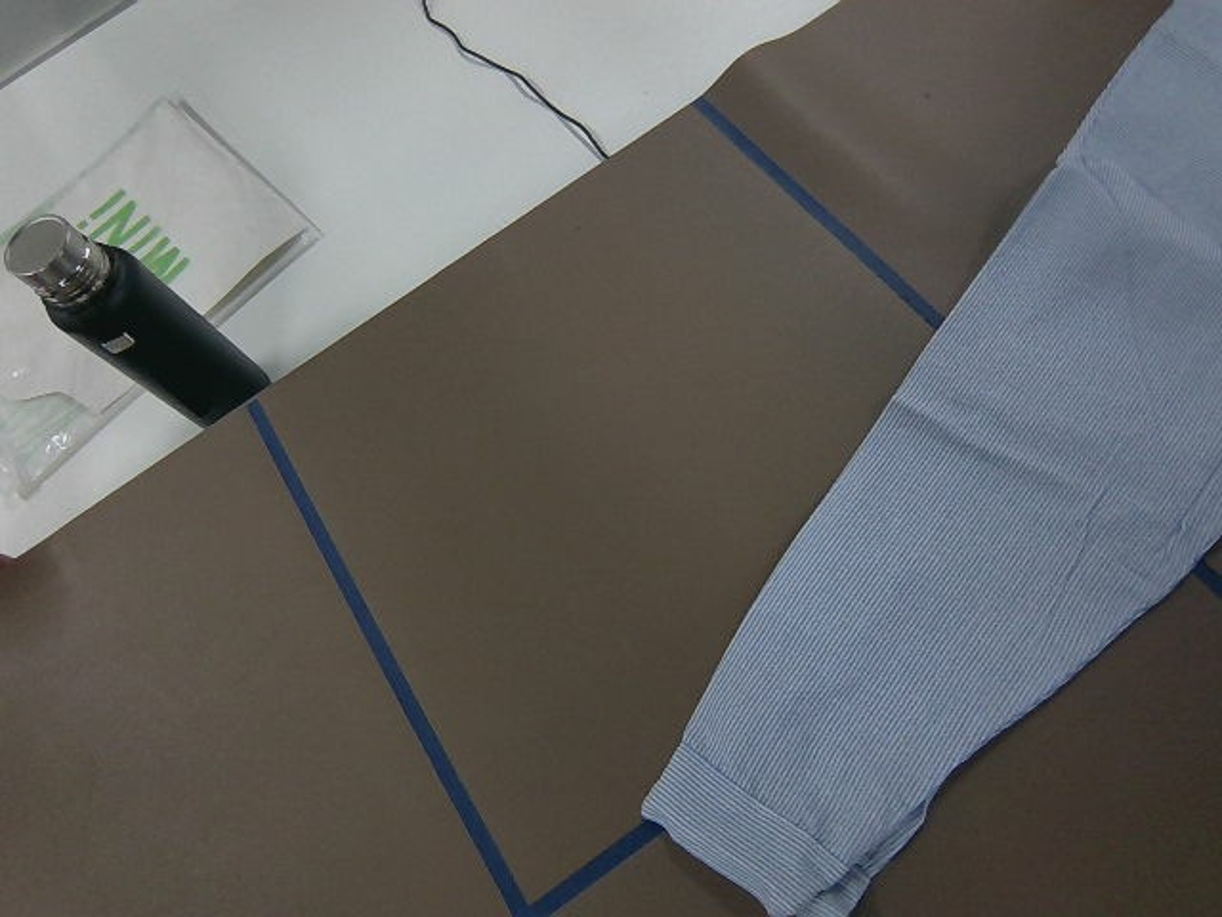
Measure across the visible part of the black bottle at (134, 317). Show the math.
Actual span ≈ 6.6 cm
Endpoints: (104, 358), (161, 281)
Span in the image = √((161 − 104)² + (358 − 281)²) = 96 px
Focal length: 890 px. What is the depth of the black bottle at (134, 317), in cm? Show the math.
Depth = focal length × actual span / span in the image = 890 × 6.6 / 96 = 61.2 cm
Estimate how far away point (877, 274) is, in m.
0.583
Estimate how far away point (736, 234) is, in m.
0.616
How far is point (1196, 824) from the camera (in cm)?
42.9
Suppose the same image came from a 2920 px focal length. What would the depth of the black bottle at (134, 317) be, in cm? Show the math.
Depth = focal length × actual span / span in the image = 2920 × 6.6 / 96 = 200.8 cm
